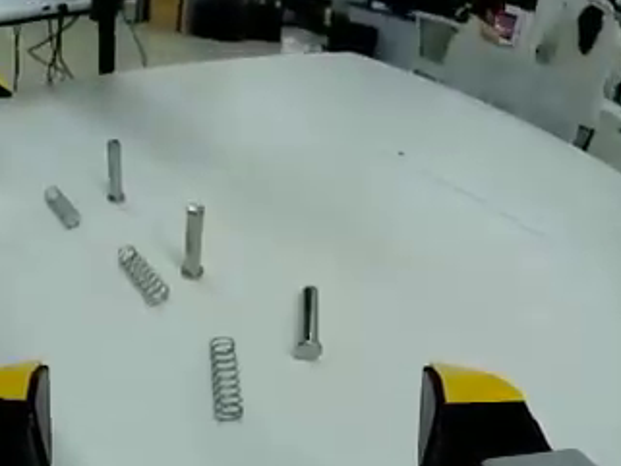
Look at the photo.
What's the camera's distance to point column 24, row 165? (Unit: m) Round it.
0.36m
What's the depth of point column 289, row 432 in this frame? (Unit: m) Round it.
0.21m
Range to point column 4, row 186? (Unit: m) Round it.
0.32m
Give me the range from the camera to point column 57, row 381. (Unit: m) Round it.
0.19m
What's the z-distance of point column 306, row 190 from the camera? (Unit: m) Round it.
0.43m
